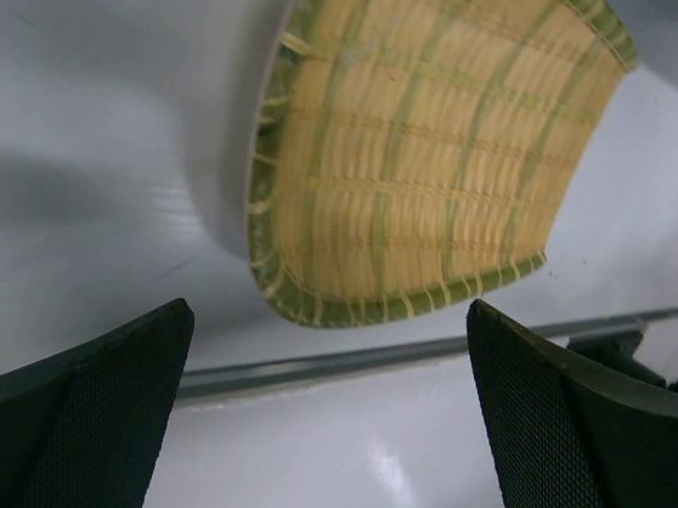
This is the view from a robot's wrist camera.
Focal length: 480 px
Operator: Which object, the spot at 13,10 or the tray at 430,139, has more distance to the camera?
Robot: The tray at 430,139
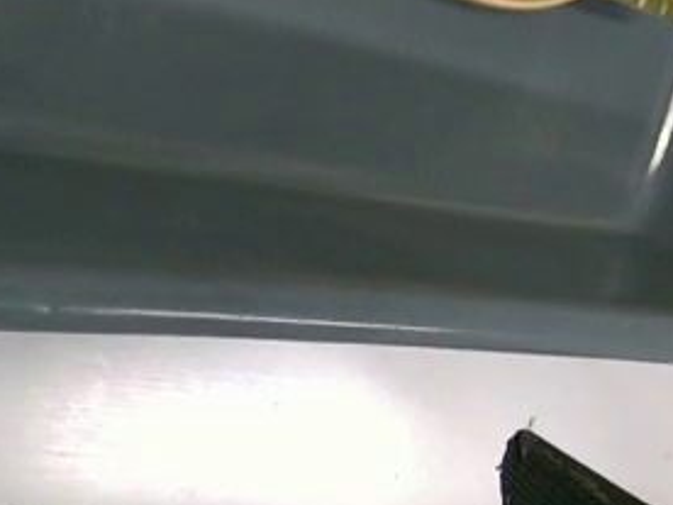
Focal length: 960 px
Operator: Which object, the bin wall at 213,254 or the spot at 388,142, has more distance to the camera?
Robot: The spot at 388,142
